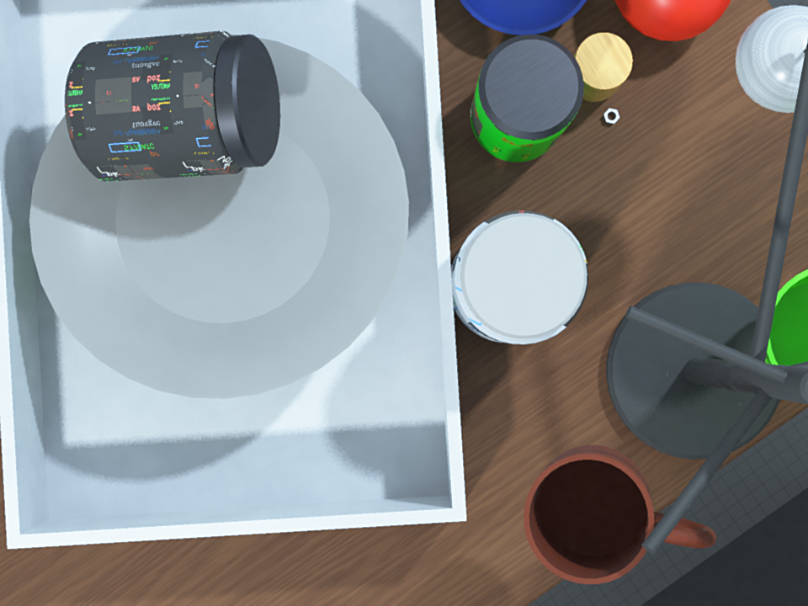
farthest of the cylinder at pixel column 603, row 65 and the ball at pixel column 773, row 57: The cylinder.
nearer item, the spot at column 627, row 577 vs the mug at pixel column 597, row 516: The mug at pixel column 597, row 516.
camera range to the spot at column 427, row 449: 963 millimeters.
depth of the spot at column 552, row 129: 850 millimeters.
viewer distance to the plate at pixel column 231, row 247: 911 millimeters.
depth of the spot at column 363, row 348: 965 millimeters.
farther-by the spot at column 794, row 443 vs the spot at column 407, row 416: 947 millimeters.
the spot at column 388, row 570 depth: 965 millimeters.
